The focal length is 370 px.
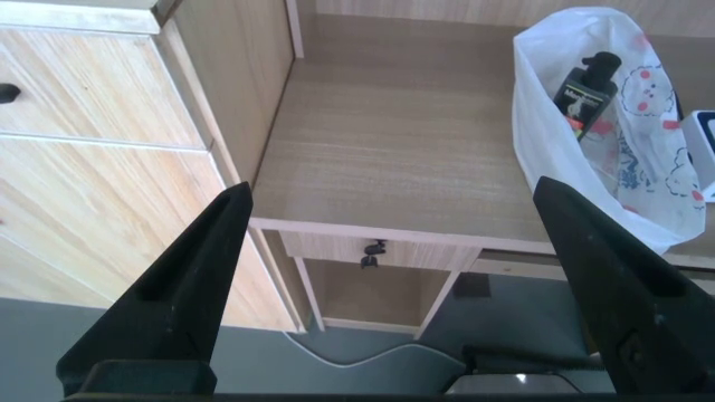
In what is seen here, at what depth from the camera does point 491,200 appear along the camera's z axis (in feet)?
1.54

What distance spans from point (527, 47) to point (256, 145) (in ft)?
1.27

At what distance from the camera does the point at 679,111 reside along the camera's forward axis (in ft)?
1.51

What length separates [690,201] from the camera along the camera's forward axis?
0.39 m

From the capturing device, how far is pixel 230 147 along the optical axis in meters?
0.40

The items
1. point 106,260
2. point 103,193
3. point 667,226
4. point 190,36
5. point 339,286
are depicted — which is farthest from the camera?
point 339,286

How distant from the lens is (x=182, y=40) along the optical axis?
28.7 centimetres

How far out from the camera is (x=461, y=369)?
38.99 inches

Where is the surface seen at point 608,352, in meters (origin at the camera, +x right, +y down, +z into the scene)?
(0.063, 0.036, 0.091)

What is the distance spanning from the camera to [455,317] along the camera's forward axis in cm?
105.6

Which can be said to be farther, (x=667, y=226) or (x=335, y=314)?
(x=335, y=314)

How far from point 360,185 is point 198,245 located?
0.39m

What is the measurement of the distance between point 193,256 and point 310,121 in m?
0.47

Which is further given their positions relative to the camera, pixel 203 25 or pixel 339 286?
pixel 339 286

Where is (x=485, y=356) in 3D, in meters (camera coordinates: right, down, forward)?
(0.355, 0.406, 1.004)

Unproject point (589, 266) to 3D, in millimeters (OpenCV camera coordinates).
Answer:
(62, 16, 98)

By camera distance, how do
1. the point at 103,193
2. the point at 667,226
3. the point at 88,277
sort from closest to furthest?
1. the point at 667,226
2. the point at 103,193
3. the point at 88,277

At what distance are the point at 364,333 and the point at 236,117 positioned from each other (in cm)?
78.1

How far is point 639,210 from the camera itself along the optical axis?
451mm

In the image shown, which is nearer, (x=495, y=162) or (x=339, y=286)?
(x=495, y=162)

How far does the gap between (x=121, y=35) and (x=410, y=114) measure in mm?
382

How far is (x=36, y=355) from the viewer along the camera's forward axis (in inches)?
41.10

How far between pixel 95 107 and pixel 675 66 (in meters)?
0.84
